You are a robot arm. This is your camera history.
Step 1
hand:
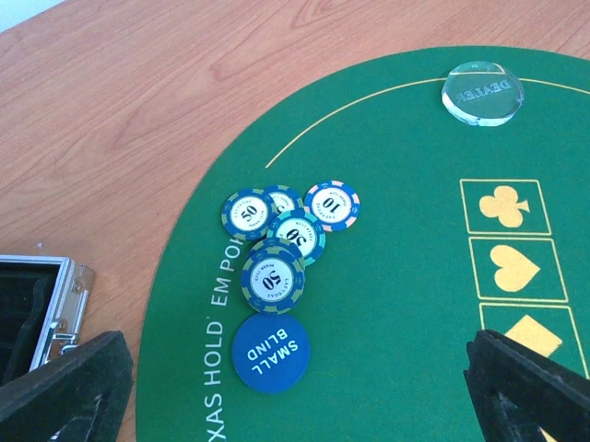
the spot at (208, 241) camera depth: 258 mm
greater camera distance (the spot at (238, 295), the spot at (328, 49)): the spot at (328, 49)
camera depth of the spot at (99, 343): 82 mm
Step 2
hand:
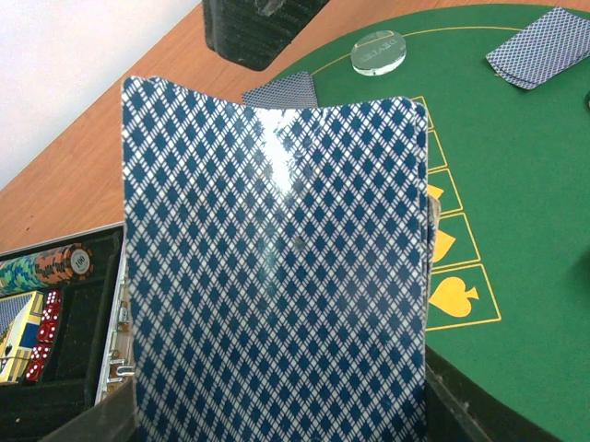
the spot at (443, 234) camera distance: 290 mm
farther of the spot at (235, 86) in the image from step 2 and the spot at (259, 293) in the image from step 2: the spot at (235, 86) in the image from step 2
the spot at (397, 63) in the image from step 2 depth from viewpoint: 384 mm
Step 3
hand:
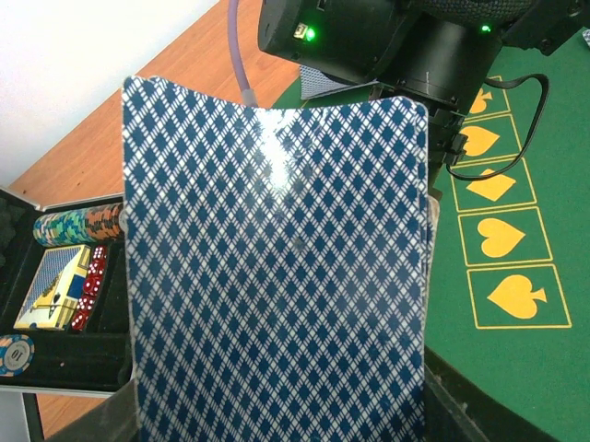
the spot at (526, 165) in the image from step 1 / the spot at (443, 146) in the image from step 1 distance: 60 mm
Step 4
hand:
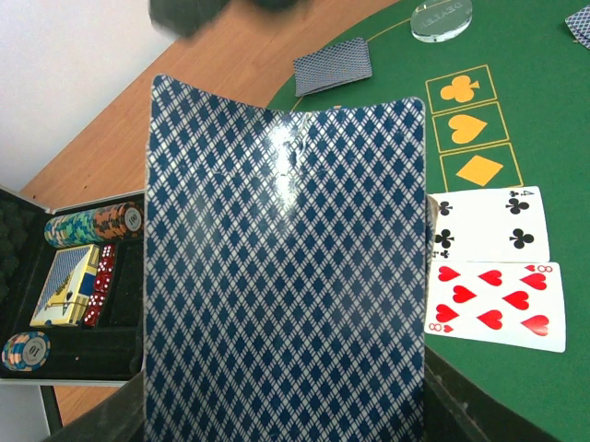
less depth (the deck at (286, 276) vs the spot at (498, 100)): the deck at (286, 276)
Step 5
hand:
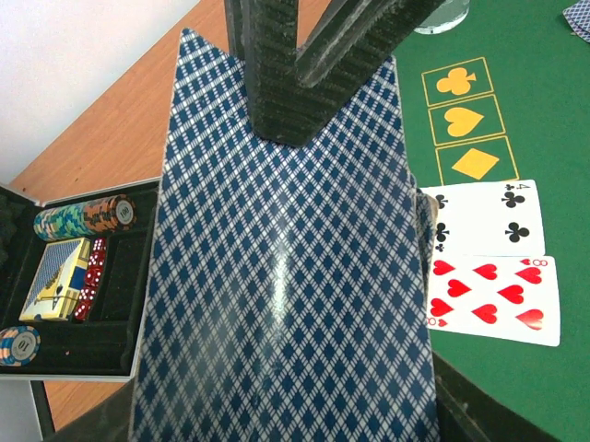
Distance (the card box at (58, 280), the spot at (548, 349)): 449 mm
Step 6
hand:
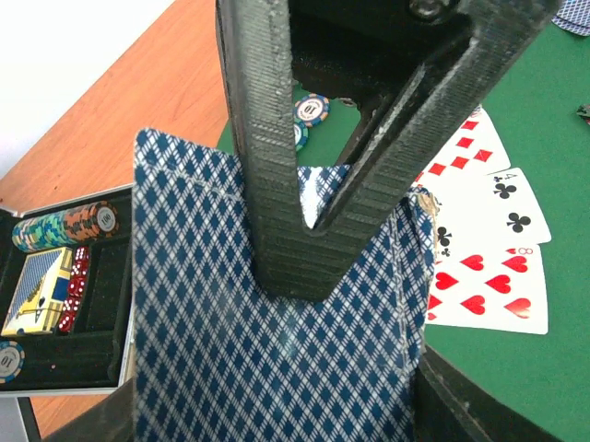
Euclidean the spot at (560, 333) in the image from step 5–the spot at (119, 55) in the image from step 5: 654 mm
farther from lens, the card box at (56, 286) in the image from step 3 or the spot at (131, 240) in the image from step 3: the card box at (56, 286) in the image from step 3
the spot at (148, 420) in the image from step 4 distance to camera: 61 mm
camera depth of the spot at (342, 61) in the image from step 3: 170 mm
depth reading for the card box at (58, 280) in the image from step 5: 390 mm
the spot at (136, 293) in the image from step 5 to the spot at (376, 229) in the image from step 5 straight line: 307 mm
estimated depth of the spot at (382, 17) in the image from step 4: 416 mm
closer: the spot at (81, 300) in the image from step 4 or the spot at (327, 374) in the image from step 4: the spot at (327, 374) in the image from step 4
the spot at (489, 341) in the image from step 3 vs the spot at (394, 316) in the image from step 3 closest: the spot at (394, 316) in the image from step 3
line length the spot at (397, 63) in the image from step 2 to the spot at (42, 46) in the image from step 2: 483 mm
